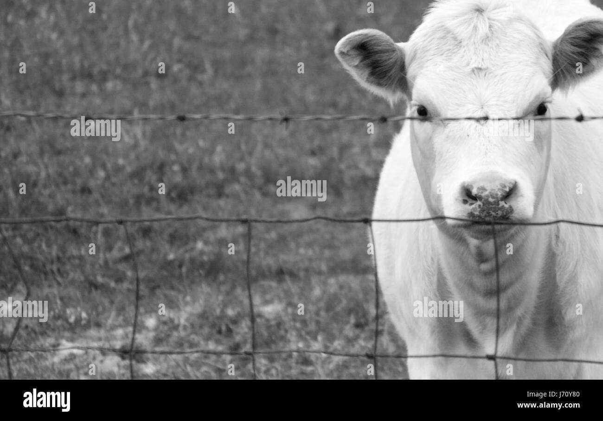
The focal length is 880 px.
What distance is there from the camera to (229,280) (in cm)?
694

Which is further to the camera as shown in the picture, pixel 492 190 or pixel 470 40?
pixel 470 40

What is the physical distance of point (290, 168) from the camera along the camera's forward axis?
857 cm

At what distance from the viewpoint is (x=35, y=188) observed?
25.6 feet

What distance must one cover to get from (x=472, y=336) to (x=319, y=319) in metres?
2.29

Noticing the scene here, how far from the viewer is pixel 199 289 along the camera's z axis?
6.76 meters

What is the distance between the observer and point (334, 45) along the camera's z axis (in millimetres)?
10984

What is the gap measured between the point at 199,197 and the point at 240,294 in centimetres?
164

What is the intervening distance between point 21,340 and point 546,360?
12.0 feet

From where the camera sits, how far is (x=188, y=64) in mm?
10359

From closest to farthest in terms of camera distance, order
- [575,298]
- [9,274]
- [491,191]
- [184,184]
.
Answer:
[491,191] < [575,298] < [9,274] < [184,184]

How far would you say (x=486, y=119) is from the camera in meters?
3.55

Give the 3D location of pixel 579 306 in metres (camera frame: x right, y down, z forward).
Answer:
(1.23, 0.42, 3.87)

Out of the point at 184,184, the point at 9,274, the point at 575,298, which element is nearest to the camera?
the point at 575,298

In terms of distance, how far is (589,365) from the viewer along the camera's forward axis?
12.8ft

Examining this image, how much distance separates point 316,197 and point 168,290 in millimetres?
2008

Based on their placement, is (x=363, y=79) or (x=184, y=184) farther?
(x=184, y=184)

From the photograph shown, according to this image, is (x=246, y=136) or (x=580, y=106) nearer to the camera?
(x=580, y=106)

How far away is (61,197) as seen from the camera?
775 centimetres

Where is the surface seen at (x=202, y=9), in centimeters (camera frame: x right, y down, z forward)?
(-128, -260, 1135)

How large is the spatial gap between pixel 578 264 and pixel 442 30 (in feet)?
4.03

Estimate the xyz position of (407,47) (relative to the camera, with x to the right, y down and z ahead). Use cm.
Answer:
(50, -77, 416)

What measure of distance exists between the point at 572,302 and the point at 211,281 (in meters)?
3.60
